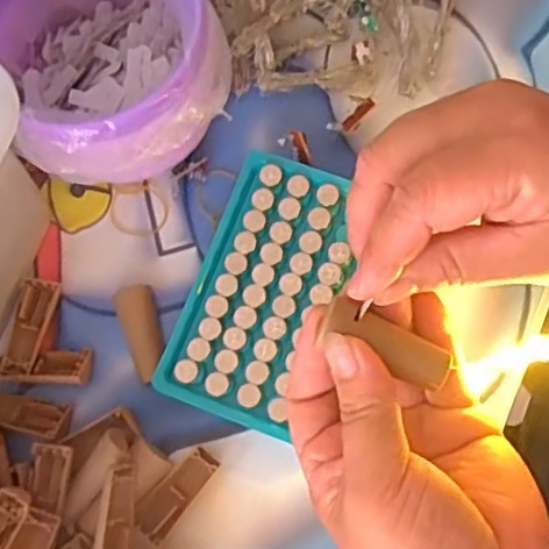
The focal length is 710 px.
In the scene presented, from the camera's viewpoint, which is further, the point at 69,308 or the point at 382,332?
the point at 69,308

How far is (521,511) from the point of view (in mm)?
245

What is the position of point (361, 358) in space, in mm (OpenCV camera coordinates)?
(31, 30, 248)

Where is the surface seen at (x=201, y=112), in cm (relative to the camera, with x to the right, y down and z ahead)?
(-3.3, -7.4, 32.8)

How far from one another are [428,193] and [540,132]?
0.04 metres

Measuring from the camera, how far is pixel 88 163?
0.33 m

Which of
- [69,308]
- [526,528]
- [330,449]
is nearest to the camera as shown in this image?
[526,528]

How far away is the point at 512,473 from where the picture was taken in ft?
0.85

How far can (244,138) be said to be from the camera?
0.39 metres

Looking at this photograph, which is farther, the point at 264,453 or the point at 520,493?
the point at 264,453

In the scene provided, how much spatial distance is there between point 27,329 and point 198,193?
0.368 feet

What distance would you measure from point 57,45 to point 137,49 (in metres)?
0.04

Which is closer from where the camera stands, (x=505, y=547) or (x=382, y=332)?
(x=505, y=547)

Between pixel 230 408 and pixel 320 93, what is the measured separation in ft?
0.58

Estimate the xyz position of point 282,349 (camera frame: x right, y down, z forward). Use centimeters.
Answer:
(0.4, 3.7, 34.6)

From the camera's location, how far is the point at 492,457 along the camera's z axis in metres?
0.26

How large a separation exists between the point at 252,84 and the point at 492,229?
19.8 centimetres

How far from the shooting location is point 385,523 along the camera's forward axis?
22.9 centimetres

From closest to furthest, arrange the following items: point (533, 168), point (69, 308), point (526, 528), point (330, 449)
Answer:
point (533, 168)
point (526, 528)
point (330, 449)
point (69, 308)

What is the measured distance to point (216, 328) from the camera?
1.149 ft

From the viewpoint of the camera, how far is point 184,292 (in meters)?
0.38

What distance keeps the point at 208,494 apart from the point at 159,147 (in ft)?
0.55

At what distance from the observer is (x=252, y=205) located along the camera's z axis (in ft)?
1.19
